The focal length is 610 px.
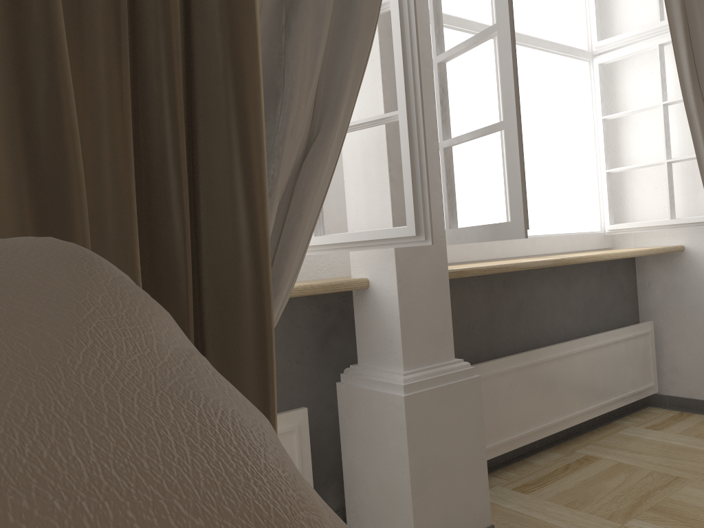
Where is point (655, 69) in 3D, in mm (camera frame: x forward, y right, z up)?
(2968, 1478, 949)

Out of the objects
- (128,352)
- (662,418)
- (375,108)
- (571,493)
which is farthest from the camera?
(662,418)

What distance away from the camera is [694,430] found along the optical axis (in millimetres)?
2644

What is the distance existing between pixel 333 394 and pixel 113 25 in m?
1.37

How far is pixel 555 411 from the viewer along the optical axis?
247cm

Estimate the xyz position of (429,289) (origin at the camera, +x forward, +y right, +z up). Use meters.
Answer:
(1.71, 0.22, -0.07)

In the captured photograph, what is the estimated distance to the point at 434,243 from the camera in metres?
1.73

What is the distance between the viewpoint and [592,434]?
270cm

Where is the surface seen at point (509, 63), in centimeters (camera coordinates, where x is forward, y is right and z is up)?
(166, 43, 55)

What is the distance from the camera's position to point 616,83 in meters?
3.13

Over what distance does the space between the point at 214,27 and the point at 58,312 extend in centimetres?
73

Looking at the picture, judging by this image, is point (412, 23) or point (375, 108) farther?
point (375, 108)

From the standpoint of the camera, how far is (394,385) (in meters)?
1.62

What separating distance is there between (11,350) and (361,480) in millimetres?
1671

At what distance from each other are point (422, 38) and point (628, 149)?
1.82m

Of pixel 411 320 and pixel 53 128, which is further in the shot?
pixel 411 320

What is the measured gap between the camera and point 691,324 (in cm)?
291

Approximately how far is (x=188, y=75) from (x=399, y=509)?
1234mm

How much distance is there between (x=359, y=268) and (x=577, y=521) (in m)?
1.03

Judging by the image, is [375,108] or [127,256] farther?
[375,108]

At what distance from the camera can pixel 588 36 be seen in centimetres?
313

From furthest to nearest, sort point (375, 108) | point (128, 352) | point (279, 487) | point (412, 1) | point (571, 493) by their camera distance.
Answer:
point (571, 493) → point (375, 108) → point (412, 1) → point (128, 352) → point (279, 487)

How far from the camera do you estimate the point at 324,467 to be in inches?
75.4
